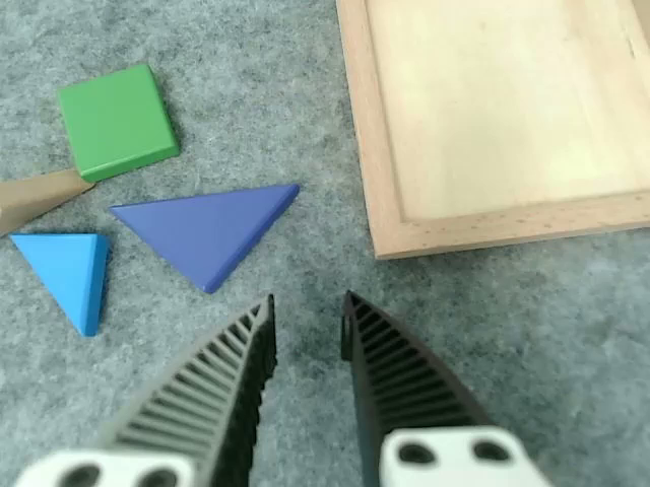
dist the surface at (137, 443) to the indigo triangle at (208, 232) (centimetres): 8.5
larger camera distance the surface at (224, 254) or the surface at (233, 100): surface at (233, 100)
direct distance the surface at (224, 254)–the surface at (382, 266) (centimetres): 5.3
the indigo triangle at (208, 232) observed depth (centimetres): 15.5
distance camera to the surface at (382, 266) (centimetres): 15.6
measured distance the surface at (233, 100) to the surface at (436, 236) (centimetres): 9.3
